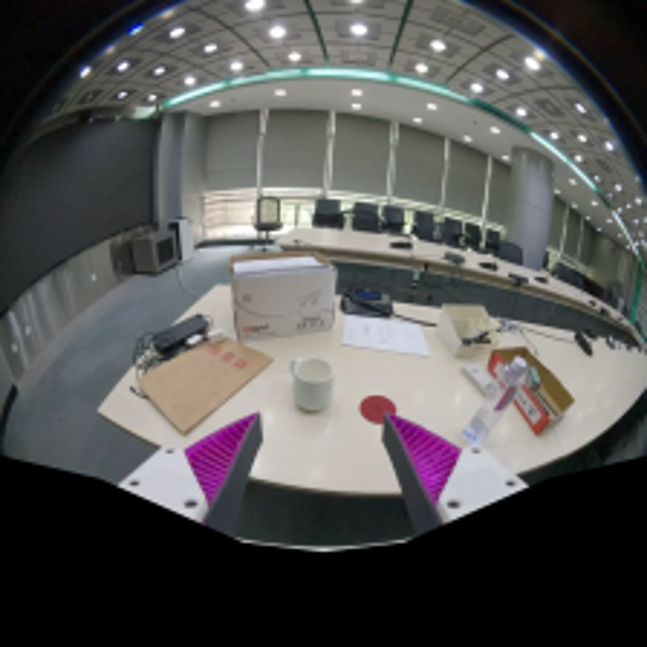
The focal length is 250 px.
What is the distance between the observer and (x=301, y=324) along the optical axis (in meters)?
0.814

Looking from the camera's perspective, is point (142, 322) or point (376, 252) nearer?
point (376, 252)

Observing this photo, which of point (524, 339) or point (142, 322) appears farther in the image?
point (142, 322)

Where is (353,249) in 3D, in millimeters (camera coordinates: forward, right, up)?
(1988, 234, 588)

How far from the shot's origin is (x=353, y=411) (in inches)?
22.28

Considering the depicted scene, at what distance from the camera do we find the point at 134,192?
2.673m

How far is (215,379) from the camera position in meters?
0.609

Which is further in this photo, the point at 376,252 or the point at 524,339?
the point at 376,252

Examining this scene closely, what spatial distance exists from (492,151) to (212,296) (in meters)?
6.337

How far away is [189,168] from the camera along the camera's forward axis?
3533 millimetres

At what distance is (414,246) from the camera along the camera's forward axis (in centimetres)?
231.7

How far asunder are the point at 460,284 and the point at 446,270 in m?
1.036

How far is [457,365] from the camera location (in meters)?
0.737

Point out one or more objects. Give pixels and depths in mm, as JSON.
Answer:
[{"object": "white box", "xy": [284, 296], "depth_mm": 734}, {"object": "small red lid", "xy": [376, 408], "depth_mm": 574}, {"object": "white cup", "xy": [313, 382], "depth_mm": 506}, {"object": "pale table", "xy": [290, 420], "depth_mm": 531}, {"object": "flat reddish-brown sheet", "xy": [203, 379], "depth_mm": 601}]

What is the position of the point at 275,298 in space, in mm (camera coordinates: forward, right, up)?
(730, -144, 68)

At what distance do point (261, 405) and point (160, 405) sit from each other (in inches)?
10.13

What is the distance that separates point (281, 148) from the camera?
4.176 m

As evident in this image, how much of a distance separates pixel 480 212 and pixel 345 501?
650.4cm
